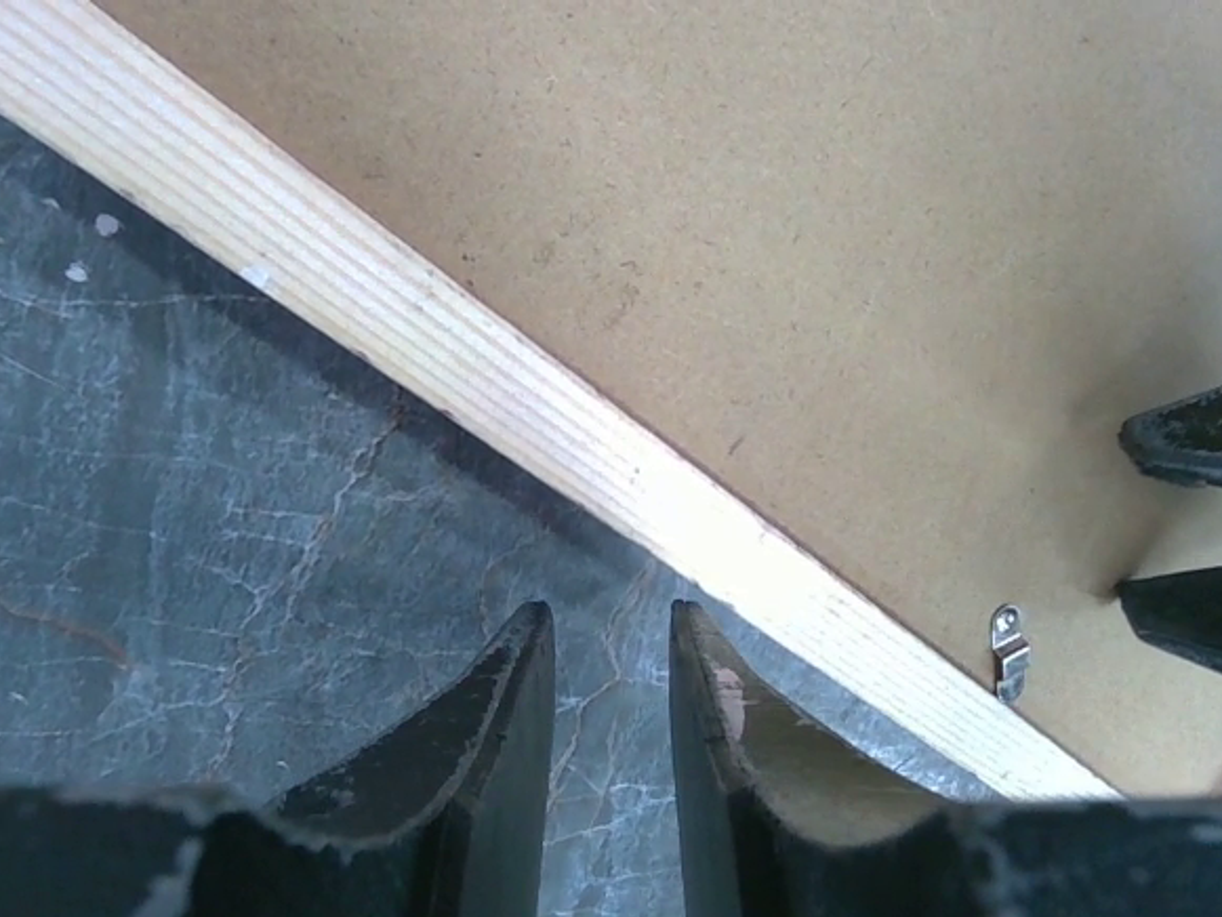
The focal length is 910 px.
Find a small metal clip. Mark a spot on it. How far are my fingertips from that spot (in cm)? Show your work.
Where the fingertips would meet: at (608, 621), depth ~ 14.9 cm
Small metal clip: at (1010, 646), depth ~ 19.1 cm
Ahead = object depth - fingertip depth = 19.1 - 14.9 = 4.2 cm
Right of the fingertips ~ 8.4 cm
Down from the fingertips ~ 1.1 cm
Distance = sqrt(ahead**2 + right**2 + down**2) = sqrt(4.2**2 + 8.4**2 + 1.1**2) = 9.5 cm
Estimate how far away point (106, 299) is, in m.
0.120
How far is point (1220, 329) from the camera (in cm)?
19.3
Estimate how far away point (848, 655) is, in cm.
16.4
